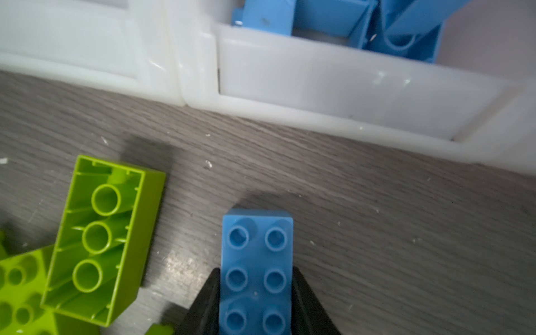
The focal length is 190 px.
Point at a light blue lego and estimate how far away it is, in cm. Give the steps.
Position in the image: (255, 280)
Edges: (221, 271), (291, 274)
Span in the image = sqrt((291 - 221)^2 + (274 - 271)^2) = 70 px
True span: about 3.0 cm
Distance from the camera = focal length * true span / span in the image = 190 * 3.0 / 70 = 8.1 cm
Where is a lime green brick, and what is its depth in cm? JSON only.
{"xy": [101, 248], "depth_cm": 8.5}
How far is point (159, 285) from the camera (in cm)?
10.2
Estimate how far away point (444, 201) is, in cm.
9.9
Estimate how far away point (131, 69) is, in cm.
7.0
